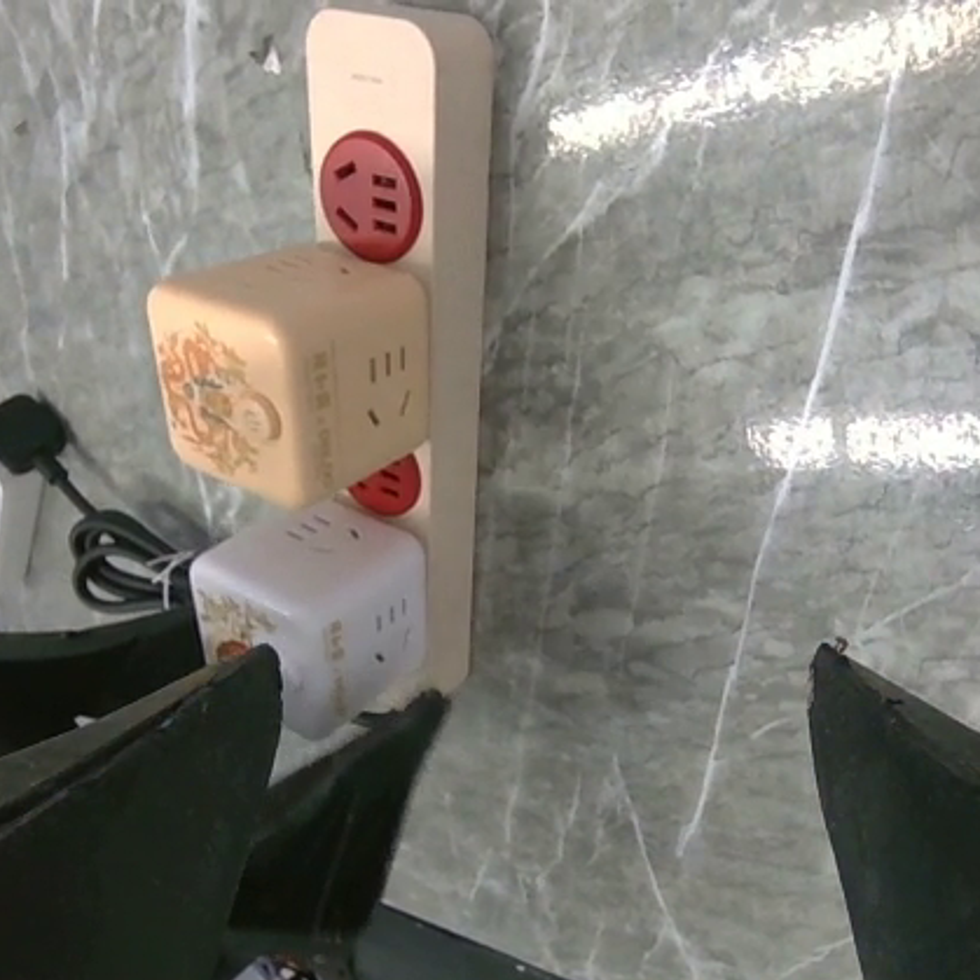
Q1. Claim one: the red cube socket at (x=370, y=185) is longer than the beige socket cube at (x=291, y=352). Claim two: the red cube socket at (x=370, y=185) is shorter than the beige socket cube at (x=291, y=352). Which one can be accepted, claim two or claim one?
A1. claim two

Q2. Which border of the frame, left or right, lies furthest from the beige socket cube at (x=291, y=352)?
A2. right

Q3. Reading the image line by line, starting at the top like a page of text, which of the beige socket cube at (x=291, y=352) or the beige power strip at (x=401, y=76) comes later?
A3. the beige socket cube

